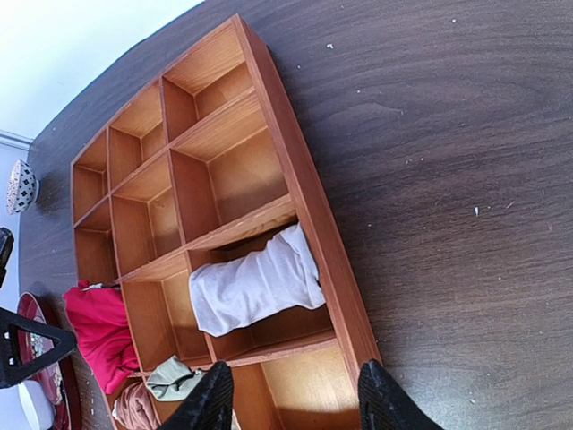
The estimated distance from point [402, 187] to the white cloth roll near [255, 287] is 4.4 inches.
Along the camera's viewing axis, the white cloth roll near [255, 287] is 6.7 inches out.
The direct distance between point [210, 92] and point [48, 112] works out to 20.1 inches.
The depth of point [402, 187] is 7.5 inches.
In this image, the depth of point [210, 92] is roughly 10.7 inches.
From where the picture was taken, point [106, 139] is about 11.5 inches away.
